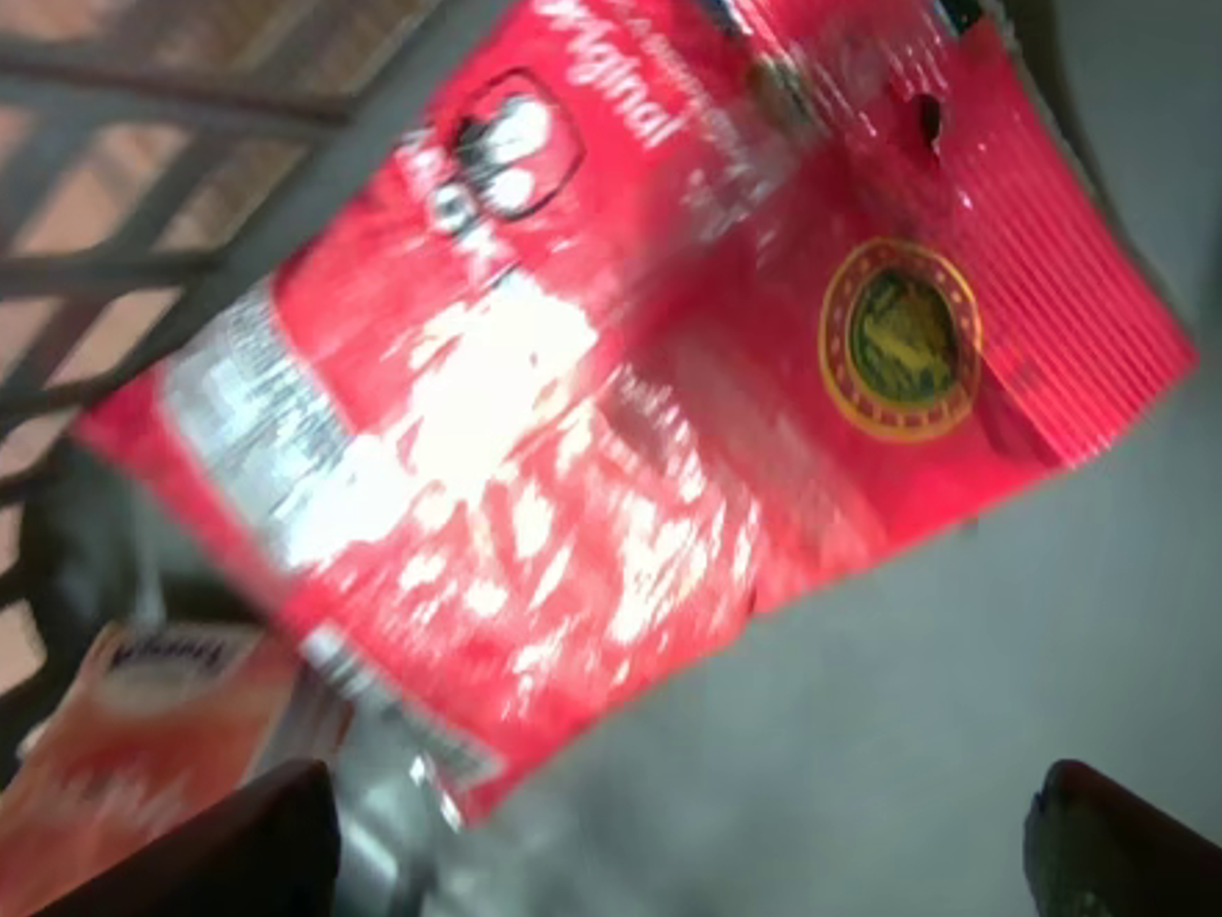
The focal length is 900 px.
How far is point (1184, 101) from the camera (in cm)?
12.1
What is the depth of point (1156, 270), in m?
0.129
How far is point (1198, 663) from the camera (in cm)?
14.6
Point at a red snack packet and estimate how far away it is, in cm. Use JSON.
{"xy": [707, 319], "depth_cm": 12.2}
